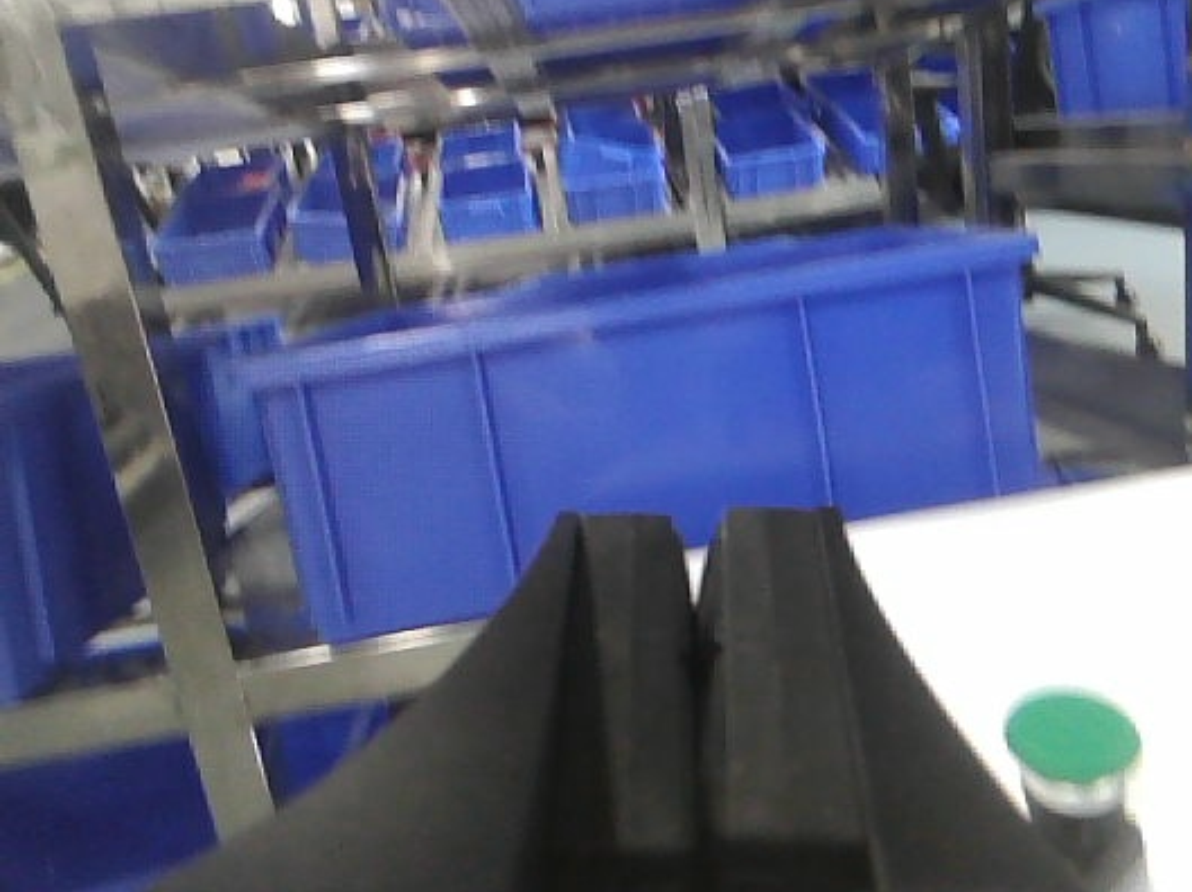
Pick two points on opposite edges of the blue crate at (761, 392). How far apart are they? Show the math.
Real size ≈ 43.8 cm
Endpoints: (285, 498), (1024, 335)
Apparent size = √((1024 - 285)² + (498 - 335)²) = 757 px
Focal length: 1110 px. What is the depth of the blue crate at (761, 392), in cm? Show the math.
Distance = focal length × real size / apparent size = 1110 × 43.8 / 757 = 64.2 cm
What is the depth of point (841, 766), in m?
0.076
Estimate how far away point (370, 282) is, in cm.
138.5
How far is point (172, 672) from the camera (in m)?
0.645
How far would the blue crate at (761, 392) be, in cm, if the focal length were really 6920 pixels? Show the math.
Distance = focal length × real size / apparent size = 6920 × 43.8 / 757 = 400.4 cm
